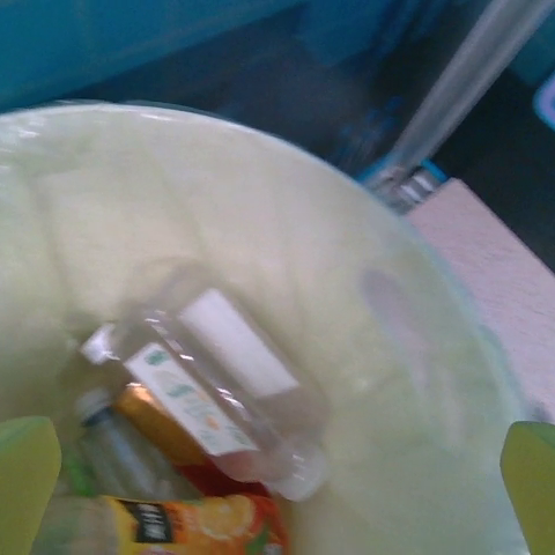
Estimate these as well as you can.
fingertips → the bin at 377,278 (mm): 134
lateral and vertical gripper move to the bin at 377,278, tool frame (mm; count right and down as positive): (46, 25)
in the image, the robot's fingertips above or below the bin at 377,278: below
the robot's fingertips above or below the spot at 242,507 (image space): above
